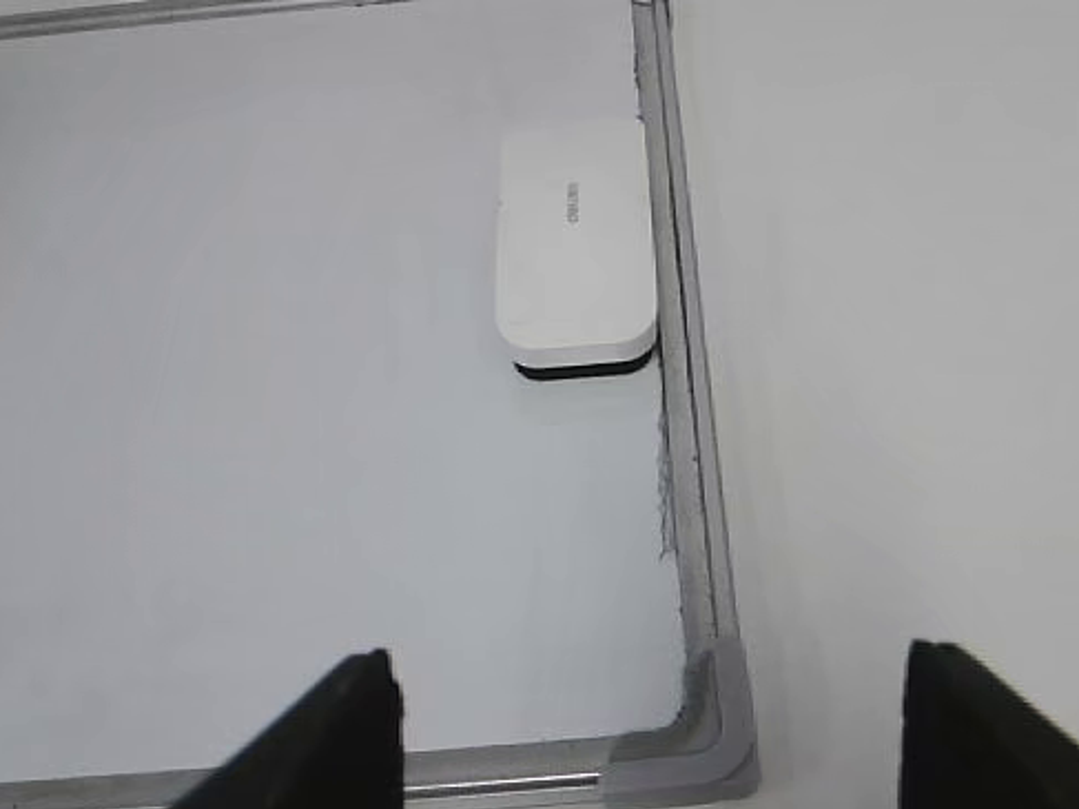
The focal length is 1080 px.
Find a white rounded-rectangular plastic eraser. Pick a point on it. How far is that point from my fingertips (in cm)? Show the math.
Where the fingertips would meet: at (646, 719), depth ≈ 12.1 cm
White rounded-rectangular plastic eraser: at (574, 287), depth ≈ 42.5 cm
Ahead = object depth - fingertip depth = 42.5 - 12.1 = 30.4 cm
Right of the fingertips ≈ -3.1 cm
Down from the fingertips ≈ -10.5 cm
Straight-line distance = √(ahead² + right² + down²) = √(30.4² + (-3.1)² + (-10.5)²) = 32.3 cm
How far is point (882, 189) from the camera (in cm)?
48.9
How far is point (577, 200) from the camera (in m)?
0.460
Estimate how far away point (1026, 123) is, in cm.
50.6
